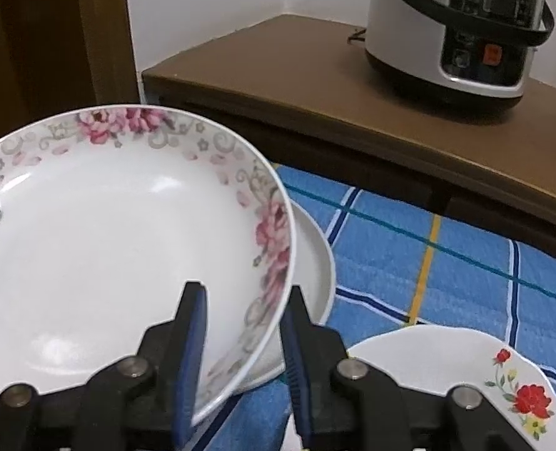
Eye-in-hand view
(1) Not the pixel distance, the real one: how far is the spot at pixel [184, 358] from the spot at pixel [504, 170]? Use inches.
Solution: It comes to 13.1 inches.
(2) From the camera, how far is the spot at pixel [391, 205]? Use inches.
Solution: Somewhere near 13.0 inches.
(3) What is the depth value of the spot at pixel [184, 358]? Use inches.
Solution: 3.1 inches.
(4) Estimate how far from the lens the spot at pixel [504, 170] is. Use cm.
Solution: Depth: 30.7 centimetres.
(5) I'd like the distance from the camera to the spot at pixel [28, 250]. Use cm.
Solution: I'd say 14.3 centimetres.
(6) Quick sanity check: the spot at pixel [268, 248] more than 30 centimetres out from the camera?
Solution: No.
